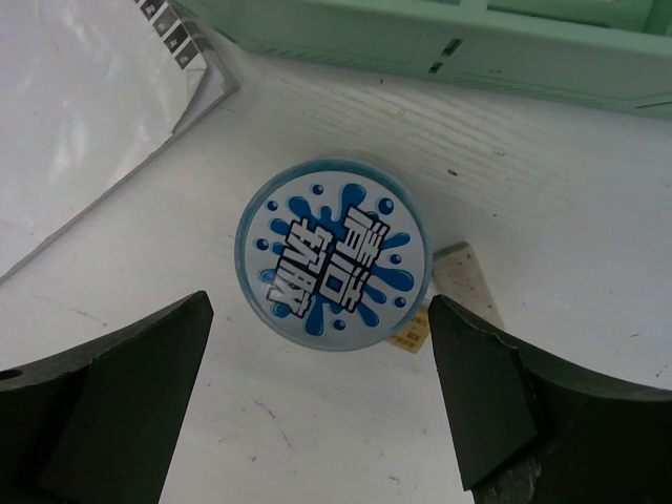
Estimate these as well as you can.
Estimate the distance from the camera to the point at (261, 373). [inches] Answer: roughly 8.9 inches
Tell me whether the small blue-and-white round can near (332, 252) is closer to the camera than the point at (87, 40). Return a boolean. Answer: true
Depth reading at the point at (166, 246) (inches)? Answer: roughly 8.3 inches
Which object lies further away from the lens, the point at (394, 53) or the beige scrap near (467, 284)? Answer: the beige scrap near (467, 284)
